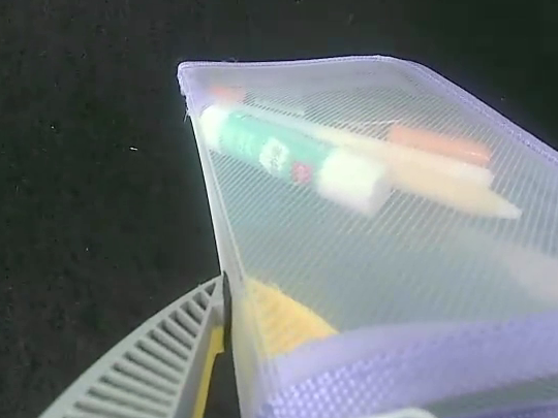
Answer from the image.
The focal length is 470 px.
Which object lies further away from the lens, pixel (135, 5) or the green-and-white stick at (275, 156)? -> pixel (135, 5)
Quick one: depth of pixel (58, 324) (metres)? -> 0.262 m
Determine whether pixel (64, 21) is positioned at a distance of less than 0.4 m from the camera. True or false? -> true
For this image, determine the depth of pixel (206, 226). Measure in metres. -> 0.266 m
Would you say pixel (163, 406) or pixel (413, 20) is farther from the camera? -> pixel (413, 20)
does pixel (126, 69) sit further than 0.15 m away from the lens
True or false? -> true
